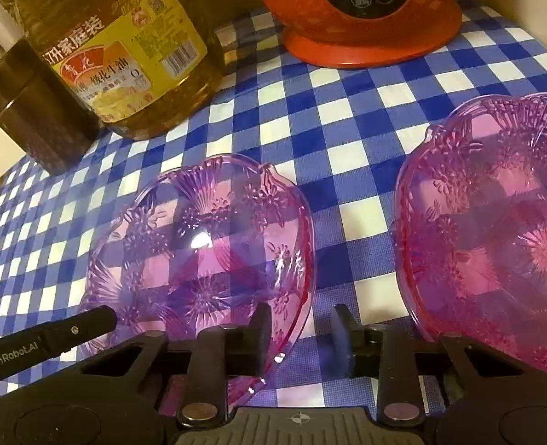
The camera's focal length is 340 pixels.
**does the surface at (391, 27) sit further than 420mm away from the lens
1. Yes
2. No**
2

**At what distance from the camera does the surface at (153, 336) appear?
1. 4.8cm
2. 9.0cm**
2

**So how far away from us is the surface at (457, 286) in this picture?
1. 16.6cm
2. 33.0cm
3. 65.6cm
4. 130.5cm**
1

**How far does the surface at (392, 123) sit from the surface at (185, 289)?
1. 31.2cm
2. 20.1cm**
2

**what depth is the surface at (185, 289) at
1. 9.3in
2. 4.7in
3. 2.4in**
1

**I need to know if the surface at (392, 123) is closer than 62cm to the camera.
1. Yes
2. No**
1

